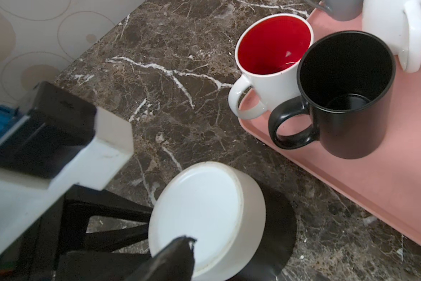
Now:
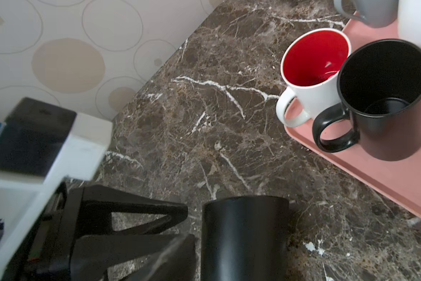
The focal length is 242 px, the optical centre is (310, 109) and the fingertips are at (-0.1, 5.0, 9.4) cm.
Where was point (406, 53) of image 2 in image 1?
[371, 47]
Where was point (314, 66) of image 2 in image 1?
[272, 54]
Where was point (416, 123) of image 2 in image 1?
[377, 120]
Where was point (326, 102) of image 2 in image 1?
[284, 94]
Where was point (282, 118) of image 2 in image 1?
[235, 109]
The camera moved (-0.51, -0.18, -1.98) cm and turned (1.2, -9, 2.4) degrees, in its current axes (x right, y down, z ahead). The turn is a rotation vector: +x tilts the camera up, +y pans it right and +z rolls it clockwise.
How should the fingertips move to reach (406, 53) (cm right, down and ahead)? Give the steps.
In image 1: (371, 47)
Lens distortion: small
With the camera's turn undone = (371, 47) rotated by (-1.2, 9, -2.4) degrees = (410, 46)
Parallax in y = 46 − 53 = -7 px, too small to triangulate
Depth ≈ 22.7 cm
Right of the camera ≈ 9.0 cm
Down from the camera ≈ -4.8 cm
From the fingertips = (right, down, depth) − fingertips = (9.0, -4.8, 22.7) − (-0.1, 5.0, 9.4) = (9.1, -9.8, 13.3) cm
Between the fingers? no
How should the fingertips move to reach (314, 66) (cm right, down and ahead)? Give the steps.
In image 1: (272, 54)
Lens distortion: small
With the camera's turn undone = (272, 54) rotated by (-1.2, 9, -2.4) degrees = (308, 61)
Parallax in x = 308 − 314 = -6 px, too small to triangulate
Depth ≈ 31.9 cm
Right of the camera ≈ 0.5 cm
Down from the camera ≈ -5.2 cm
From the fingertips = (right, down, depth) − fingertips = (0.5, -5.2, 31.9) − (-0.1, 5.0, 9.4) = (0.6, -10.2, 22.5) cm
Between the fingers? no
